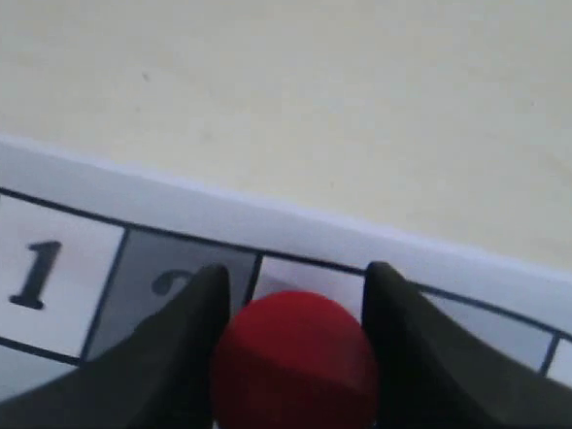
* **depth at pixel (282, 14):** 178 mm
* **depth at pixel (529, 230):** 162 mm
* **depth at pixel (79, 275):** 160 mm
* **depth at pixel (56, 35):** 177 mm
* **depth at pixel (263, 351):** 100 mm
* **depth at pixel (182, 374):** 75 mm
